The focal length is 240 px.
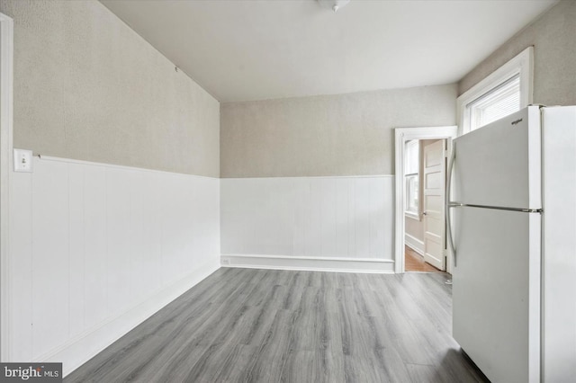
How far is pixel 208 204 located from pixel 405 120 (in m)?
3.14

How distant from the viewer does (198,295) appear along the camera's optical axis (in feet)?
8.95

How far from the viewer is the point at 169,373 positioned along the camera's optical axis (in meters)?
1.55

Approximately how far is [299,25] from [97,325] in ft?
9.59

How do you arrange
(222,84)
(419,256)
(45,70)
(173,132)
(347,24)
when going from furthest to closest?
1. (419,256)
2. (222,84)
3. (173,132)
4. (347,24)
5. (45,70)

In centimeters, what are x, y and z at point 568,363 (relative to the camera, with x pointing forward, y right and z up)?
(112, 133, -82)

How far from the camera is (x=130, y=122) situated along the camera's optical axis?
2.11m

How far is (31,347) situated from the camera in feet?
4.45

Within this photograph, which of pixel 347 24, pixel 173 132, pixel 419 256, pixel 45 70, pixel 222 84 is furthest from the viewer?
pixel 419 256

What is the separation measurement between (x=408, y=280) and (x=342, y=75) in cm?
284

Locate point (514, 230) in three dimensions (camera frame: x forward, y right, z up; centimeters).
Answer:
(122, 117, -20)

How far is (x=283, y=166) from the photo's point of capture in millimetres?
3717

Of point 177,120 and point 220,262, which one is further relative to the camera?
point 220,262

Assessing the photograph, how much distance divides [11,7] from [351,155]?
340 cm

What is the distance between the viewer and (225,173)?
3.87 meters

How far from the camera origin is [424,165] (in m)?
4.21

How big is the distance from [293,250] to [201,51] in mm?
2848

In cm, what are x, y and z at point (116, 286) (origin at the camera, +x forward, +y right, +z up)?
(192, -140, -78)

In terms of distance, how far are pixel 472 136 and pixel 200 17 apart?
2299 mm

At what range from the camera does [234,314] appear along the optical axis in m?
2.30

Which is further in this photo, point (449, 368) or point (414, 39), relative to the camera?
point (414, 39)

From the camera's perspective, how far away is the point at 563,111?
1116mm
